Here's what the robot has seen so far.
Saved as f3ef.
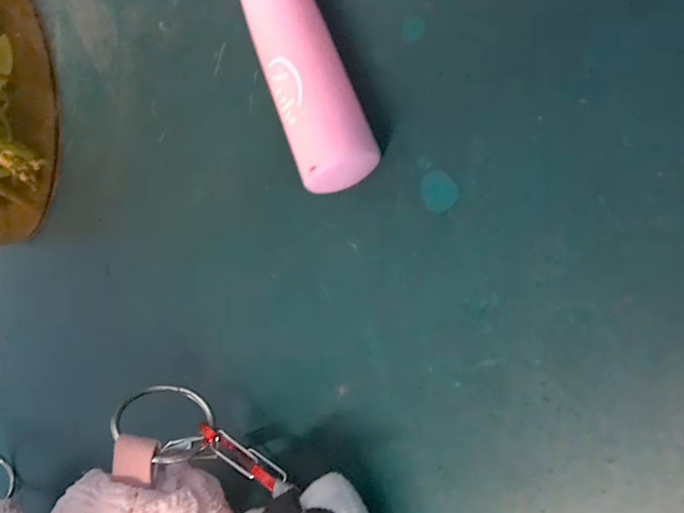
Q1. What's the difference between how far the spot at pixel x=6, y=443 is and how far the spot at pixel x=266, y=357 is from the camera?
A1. 18.1 cm

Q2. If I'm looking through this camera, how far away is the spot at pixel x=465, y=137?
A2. 19.2 cm

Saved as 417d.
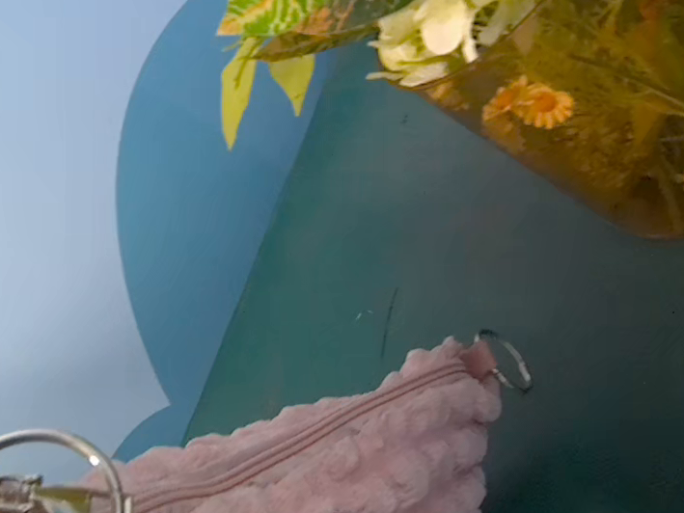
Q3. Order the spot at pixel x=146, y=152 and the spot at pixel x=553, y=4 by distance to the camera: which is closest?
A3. The spot at pixel x=553, y=4

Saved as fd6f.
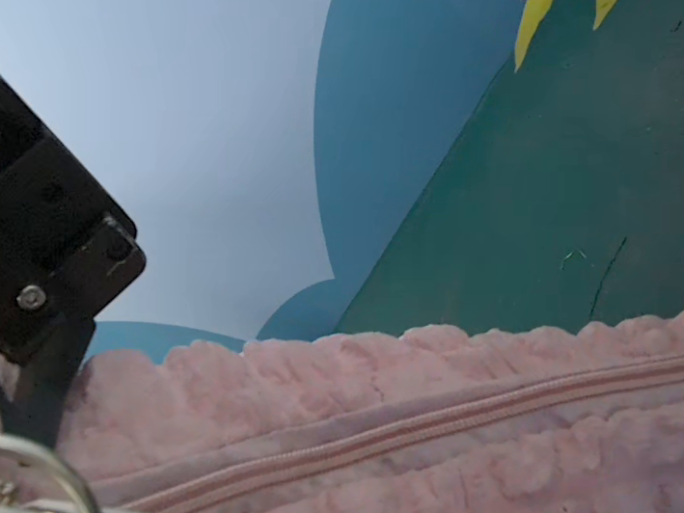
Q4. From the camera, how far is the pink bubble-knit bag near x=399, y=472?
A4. 16.6 cm

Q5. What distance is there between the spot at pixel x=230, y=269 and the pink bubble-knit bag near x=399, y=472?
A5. 64.0 cm

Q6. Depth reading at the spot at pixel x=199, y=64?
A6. 71.1 cm

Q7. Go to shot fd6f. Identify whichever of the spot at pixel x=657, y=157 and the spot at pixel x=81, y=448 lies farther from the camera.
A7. The spot at pixel x=657, y=157

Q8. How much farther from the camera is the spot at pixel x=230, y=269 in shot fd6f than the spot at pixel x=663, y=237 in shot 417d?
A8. 44.3 cm

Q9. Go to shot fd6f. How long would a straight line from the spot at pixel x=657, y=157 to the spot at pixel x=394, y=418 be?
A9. 37.9 cm

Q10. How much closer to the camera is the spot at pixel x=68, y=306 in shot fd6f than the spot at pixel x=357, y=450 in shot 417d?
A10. 6.2 cm

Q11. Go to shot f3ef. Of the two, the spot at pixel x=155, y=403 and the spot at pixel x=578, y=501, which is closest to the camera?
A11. The spot at pixel x=578, y=501

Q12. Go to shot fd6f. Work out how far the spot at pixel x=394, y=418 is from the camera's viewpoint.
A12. 17.1 cm

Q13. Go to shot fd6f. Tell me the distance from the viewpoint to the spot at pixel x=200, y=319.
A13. 80.1 cm

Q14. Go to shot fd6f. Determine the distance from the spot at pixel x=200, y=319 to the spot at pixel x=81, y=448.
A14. 66.1 cm

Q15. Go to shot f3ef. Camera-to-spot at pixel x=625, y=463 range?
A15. 16.7 cm

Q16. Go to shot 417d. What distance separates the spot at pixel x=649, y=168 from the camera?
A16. 30.7 cm

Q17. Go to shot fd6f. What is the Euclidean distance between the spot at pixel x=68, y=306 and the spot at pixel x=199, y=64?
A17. 56.6 cm

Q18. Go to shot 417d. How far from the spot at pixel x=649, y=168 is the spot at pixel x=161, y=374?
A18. 65.7 cm

